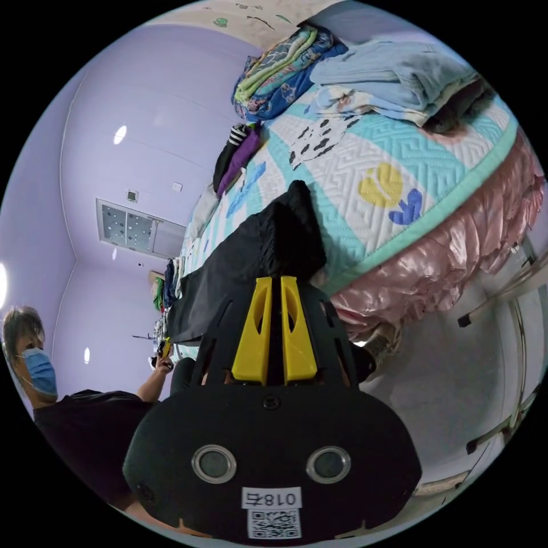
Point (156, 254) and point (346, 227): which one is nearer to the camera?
point (346, 227)

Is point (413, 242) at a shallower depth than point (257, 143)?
Yes

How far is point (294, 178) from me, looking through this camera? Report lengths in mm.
298

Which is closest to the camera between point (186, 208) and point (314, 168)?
point (314, 168)

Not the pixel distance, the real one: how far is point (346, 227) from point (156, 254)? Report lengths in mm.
3213

